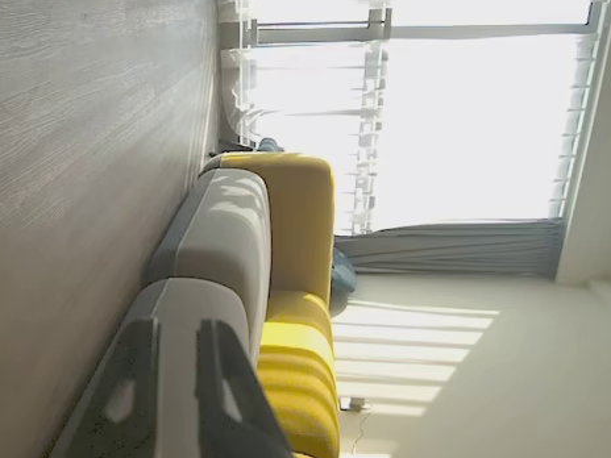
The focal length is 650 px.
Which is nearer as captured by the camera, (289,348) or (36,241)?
(36,241)

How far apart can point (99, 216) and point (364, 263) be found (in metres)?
3.04

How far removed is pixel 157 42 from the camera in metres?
2.22

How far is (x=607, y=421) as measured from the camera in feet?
10.37

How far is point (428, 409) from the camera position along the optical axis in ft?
9.98

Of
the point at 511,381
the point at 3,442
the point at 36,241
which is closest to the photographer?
the point at 3,442

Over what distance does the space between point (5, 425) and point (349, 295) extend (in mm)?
3096

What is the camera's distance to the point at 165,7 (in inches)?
92.54

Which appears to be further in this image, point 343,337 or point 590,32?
point 590,32

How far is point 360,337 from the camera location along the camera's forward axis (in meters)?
3.61

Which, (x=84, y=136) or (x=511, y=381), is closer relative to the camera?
(x=84, y=136)

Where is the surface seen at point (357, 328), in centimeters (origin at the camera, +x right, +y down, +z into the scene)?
(28.0, 56.4, 370.1)

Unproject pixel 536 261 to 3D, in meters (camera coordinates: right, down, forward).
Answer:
(1.508, 0.222, 4.570)

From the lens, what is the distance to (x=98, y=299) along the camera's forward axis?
1564mm

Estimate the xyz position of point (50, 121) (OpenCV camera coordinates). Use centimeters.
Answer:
(-51.1, -21.8, 124.0)

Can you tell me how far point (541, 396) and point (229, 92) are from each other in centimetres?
238.7

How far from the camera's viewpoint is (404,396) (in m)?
3.12

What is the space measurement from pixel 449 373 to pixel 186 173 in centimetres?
168.7

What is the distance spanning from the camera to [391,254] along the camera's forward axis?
4462mm

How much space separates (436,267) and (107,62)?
3.27 meters

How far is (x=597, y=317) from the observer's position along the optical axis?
166.06 inches

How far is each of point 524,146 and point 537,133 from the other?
10.9 cm

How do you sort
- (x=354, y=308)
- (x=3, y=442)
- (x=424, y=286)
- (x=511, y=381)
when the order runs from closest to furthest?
(x=3, y=442) → (x=511, y=381) → (x=354, y=308) → (x=424, y=286)
